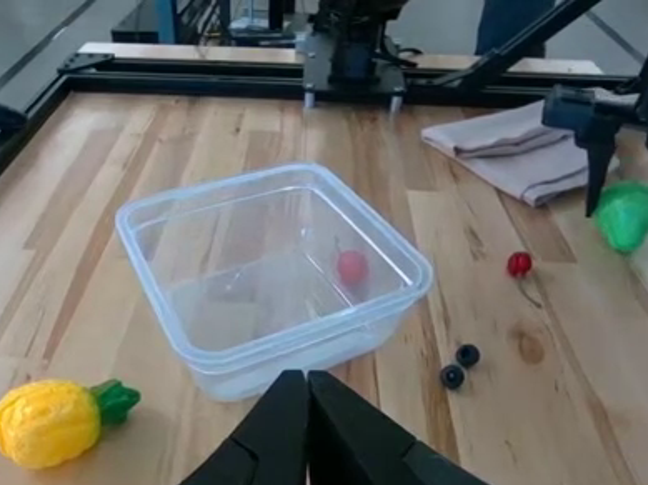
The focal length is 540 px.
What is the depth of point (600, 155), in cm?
42.8
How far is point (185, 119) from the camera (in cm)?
64.4
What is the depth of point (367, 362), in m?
0.37
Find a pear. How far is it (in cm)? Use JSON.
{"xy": [630, 217], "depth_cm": 43.8}
